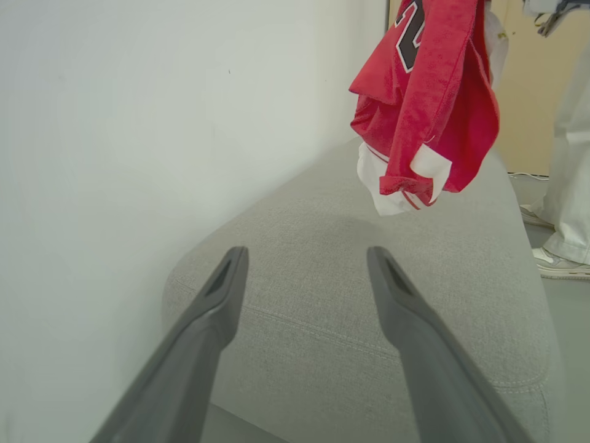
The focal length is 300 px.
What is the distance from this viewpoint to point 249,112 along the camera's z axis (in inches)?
26.43

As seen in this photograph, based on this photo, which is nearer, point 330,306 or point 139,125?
point 330,306

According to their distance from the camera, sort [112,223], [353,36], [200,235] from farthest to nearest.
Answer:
[353,36]
[200,235]
[112,223]

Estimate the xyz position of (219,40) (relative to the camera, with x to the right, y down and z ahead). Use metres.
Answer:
(-0.138, -0.331, 0.548)

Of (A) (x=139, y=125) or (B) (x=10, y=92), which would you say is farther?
(A) (x=139, y=125)

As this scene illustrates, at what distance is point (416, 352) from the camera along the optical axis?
0.072 metres

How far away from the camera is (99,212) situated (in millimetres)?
449

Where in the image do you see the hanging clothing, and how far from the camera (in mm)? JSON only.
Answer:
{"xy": [424, 104], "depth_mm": 242}

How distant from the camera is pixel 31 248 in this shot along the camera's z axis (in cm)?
38.3

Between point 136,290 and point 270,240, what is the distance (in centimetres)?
26.1

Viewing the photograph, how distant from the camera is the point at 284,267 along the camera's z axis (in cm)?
40.4

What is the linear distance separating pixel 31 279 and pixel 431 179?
1.596 ft

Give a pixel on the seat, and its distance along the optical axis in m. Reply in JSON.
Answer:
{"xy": [321, 245], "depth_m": 0.431}

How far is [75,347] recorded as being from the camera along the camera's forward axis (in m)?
0.457

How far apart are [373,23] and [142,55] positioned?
43.96 inches

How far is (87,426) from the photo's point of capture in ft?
1.627

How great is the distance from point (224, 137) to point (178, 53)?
180 mm

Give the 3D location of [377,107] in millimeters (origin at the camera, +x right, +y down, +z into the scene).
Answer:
(95, -132, 343)

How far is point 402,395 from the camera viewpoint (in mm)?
295
